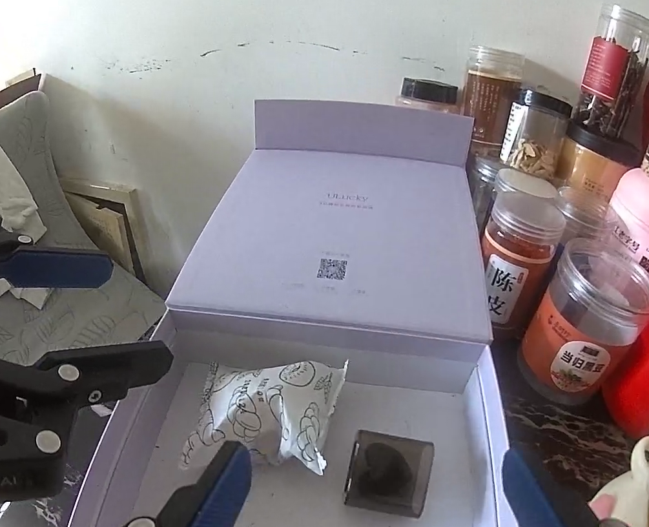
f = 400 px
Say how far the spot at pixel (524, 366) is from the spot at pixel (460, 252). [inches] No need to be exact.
The distance separating the spot at pixel (524, 366) and the spot at pixel (460, 252) is roughly 4 inches.
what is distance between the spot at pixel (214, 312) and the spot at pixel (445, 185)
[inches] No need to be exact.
A straight line from the spot at pixel (214, 312) to the spot at pixel (445, 185) would be 10 inches long.
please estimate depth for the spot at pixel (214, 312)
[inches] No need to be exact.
The photo places the spot at pixel (214, 312) at a depth of 10 inches.
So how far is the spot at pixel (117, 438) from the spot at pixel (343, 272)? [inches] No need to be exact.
Between the spot at pixel (117, 438) and the spot at pixel (343, 272), the distance is 7 inches.
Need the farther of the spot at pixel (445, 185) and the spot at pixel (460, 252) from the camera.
Given the spot at pixel (445, 185) and the spot at pixel (460, 252), the farther one from the lens is the spot at pixel (445, 185).
